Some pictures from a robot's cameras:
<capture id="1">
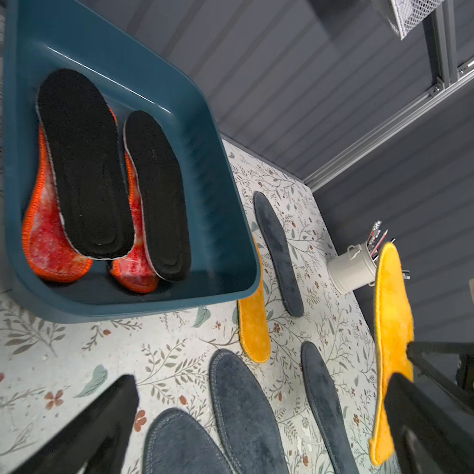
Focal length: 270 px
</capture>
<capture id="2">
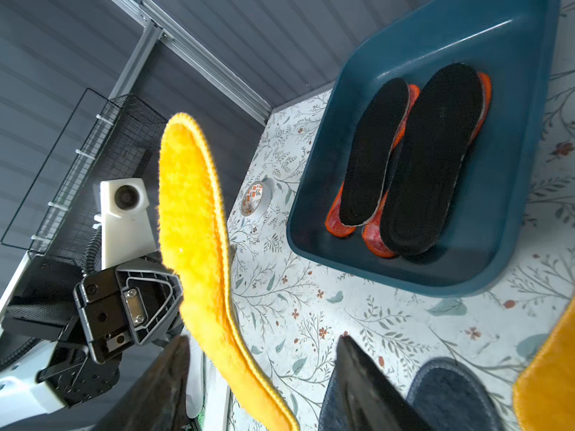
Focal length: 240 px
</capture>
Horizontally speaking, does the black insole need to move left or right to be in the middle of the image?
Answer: Left.
